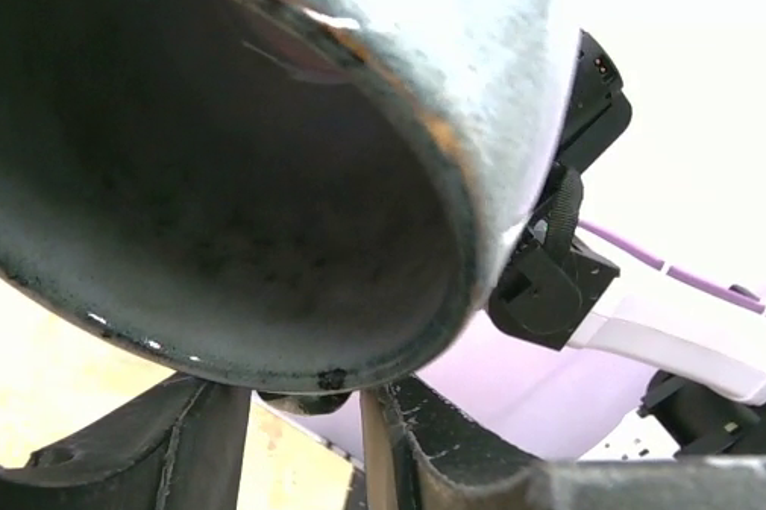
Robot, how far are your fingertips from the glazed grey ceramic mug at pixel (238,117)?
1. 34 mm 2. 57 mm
2
